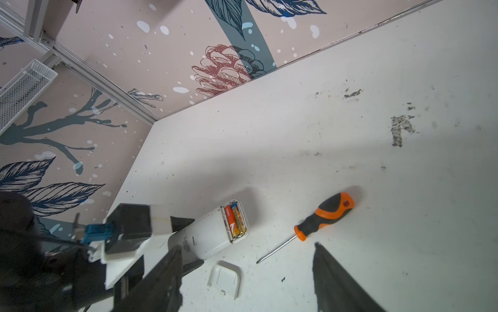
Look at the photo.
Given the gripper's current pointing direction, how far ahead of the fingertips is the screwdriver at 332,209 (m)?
About 0.095 metres
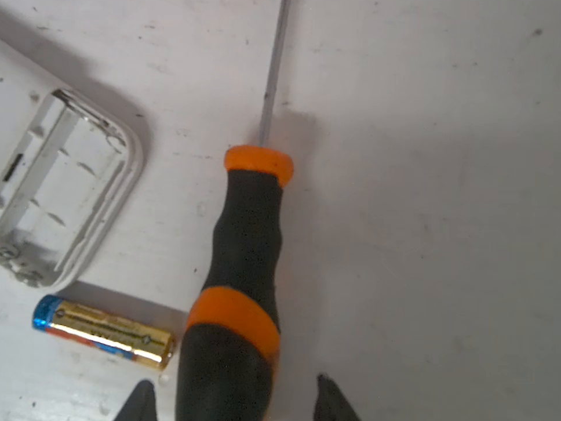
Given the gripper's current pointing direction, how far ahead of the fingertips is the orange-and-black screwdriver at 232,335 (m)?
About 0.007 metres
